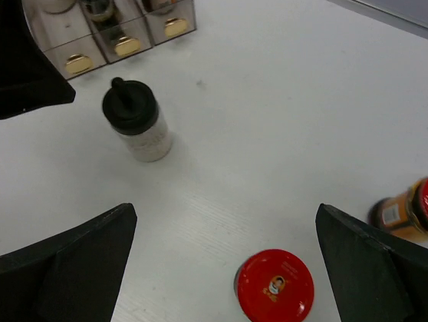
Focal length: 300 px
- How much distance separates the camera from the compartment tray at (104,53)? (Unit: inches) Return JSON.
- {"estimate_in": 18.7}
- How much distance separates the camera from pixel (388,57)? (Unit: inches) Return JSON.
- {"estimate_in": 19.1}
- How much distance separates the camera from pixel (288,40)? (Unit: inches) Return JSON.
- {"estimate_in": 19.9}
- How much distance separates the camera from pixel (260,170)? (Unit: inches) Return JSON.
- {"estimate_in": 16.8}
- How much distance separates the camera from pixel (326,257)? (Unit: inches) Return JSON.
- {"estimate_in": 5.1}
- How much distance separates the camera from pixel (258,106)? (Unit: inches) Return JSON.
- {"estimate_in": 18.2}
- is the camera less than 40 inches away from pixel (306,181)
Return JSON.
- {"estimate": true}
